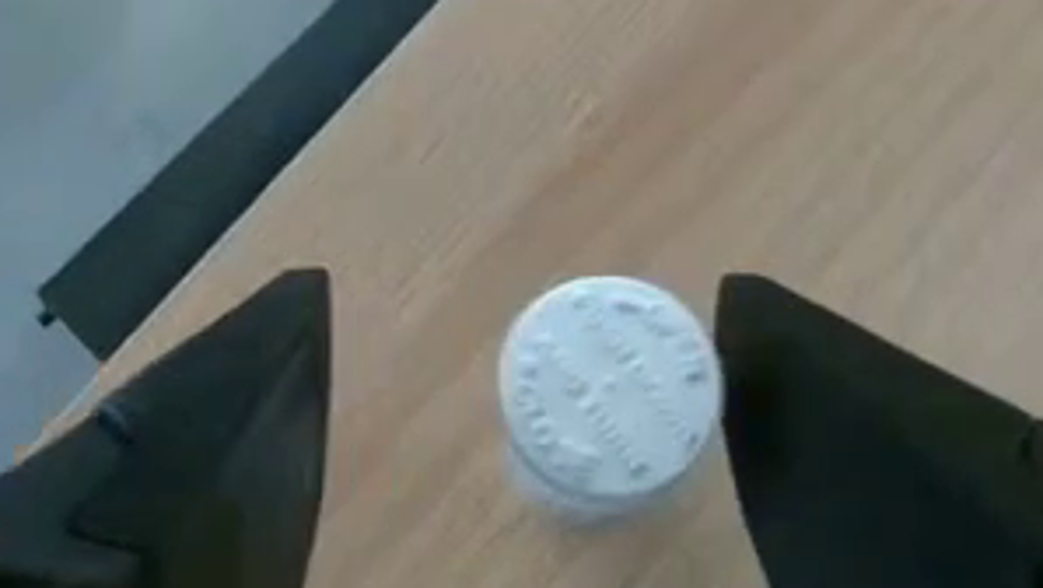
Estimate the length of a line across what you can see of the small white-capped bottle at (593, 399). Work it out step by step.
Real size ≈ 1.8 cm
Edge pixels: (498, 399), (722, 399)
Apparent size = 722 - 498 = 224 px
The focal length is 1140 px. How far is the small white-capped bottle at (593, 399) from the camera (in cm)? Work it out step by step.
Distance from the camera = focal length × real size / apparent size = 1140 × 1.8 / 224 = 9.2 cm
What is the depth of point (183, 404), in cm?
7.6
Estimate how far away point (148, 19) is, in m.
1.320
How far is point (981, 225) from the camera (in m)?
0.161
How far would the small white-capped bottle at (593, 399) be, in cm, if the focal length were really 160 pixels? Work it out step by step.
Distance from the camera = focal length × real size / apparent size = 160 × 1.8 / 224 = 1.3 cm
